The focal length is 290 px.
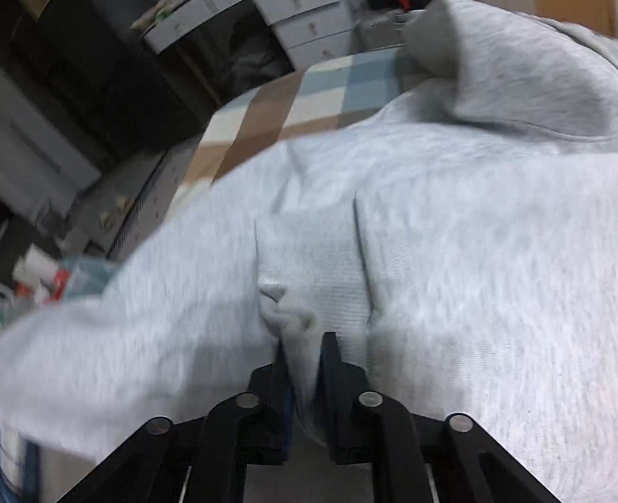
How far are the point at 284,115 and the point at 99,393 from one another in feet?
1.143

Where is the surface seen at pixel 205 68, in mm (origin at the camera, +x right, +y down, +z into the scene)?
(-635, -1149, 1487)

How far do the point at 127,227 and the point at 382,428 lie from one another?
162.5 cm

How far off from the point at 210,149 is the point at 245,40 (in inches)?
55.57

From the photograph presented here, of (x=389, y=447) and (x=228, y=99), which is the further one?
(x=228, y=99)

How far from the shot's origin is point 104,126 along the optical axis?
1.636 metres

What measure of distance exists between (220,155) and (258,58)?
4.163ft

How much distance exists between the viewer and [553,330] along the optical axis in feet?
0.356

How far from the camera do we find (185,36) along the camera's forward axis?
104.0 cm

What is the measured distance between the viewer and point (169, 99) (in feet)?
4.523

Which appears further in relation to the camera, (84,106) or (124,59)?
(84,106)

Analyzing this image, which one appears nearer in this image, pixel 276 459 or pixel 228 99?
pixel 276 459

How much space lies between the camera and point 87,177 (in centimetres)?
217.2

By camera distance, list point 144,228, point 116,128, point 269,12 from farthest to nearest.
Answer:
point 116,128 > point 144,228 > point 269,12

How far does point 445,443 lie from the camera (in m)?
0.063

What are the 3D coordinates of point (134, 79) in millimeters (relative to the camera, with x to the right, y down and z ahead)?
(-976, -985, 1234)

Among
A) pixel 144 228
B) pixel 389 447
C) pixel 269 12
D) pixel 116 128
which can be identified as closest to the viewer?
pixel 389 447

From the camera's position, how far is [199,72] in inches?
53.05

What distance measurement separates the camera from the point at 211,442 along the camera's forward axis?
0.195 feet

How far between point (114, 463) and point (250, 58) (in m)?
1.608

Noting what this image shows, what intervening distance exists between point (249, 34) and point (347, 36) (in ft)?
1.979

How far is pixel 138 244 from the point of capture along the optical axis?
1.190 meters

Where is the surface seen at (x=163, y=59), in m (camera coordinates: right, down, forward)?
(-0.802, -1.081, 1.228)
